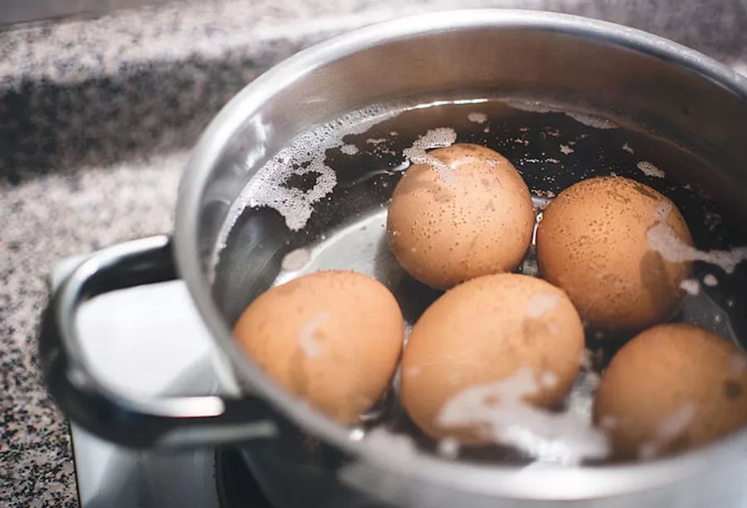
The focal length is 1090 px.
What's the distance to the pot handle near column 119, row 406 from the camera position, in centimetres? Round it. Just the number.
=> 27
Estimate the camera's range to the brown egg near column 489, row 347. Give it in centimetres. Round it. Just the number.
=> 32
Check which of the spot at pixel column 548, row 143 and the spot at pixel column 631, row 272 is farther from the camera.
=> spot at pixel column 548, row 143
